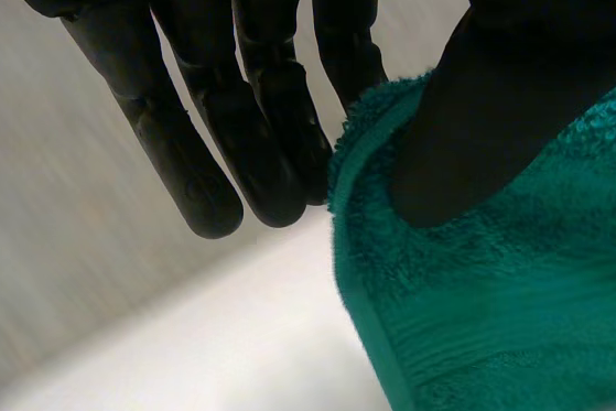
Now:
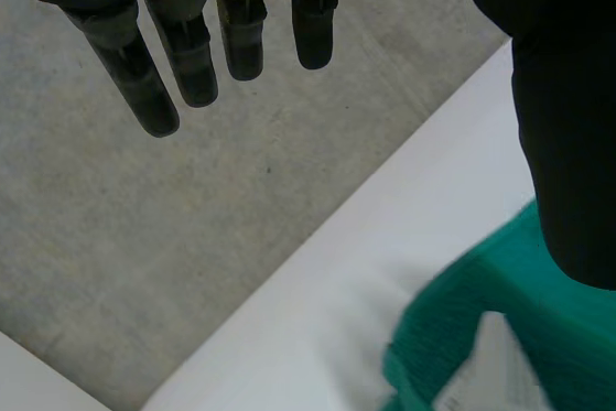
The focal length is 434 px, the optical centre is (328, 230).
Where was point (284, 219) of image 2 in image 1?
[186, 250]
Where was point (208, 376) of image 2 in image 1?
[66, 386]
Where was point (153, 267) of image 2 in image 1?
[41, 264]
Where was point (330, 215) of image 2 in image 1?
[230, 256]
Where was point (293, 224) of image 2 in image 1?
[193, 256]
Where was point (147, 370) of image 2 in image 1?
[1, 366]
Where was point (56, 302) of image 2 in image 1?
out of view
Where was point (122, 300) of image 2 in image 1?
out of view
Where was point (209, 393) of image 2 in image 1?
[61, 405]
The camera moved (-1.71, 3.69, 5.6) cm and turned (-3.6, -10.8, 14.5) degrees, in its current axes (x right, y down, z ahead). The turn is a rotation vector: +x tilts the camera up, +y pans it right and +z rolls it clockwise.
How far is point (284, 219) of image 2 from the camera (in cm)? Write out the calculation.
In image 1: (186, 250)
Lens distortion: small
With the camera's turn undone = (186, 250) rotated by (3.6, 10.8, -14.5) degrees = (277, 246)
Parallax in y = 246 - 219 = 27 px
Pixels from centre = 246 - 230 = 16 px
Depth = (focal length × move down - pixels from centre × move ahead) / parallax = (434 × 3.69 - 16 × 5.6) / 27 = (1601.46 - 89.6) / 27 = 1511.86 / 27 = 56.0 cm
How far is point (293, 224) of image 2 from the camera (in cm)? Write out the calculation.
In image 1: (193, 256)
Lens distortion: small
With the camera's turn undone = (193, 256) rotated by (3.6, 10.8, -14.5) degrees = (285, 250)
Parallax in y = 250 - 224 = 26 px
Pixels from centre = 250 - 230 = 20 px
Depth = (focal length × move down - pixels from centre × move ahead) / parallax = (434 × 3.69 - 20 × 5.6) / 26 = (1601.46 - 112) / 26 = 1489.46 / 26 = 57.3 cm
